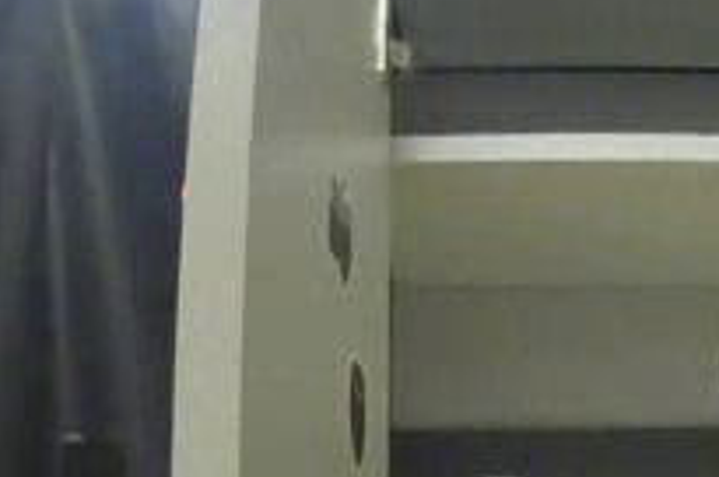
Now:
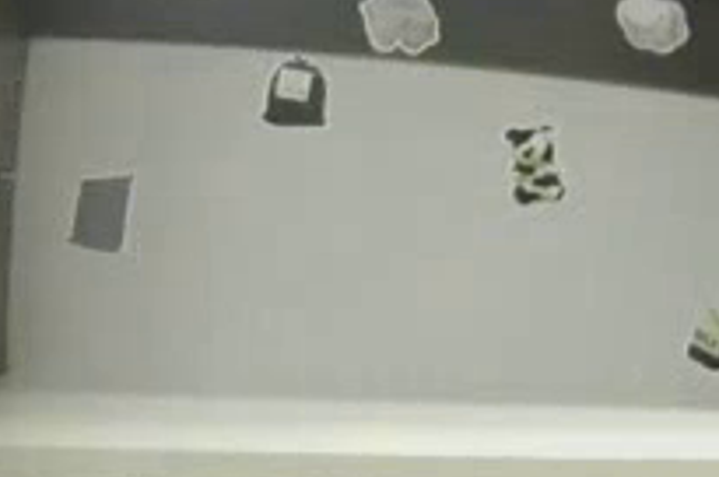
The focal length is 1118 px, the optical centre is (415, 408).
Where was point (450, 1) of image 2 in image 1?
out of view
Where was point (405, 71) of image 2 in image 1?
out of view
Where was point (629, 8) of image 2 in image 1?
out of view
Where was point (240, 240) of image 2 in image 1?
out of view
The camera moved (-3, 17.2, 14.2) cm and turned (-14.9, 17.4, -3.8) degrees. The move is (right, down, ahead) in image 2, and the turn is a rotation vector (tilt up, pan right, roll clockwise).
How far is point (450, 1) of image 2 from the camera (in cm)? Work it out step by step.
In image 1: out of view, so can't triangulate
Depth by eye ≈ 63.5 cm
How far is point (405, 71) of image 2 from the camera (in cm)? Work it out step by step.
In image 1: out of view, so can't triangulate
Depth by eye ≈ 63.7 cm
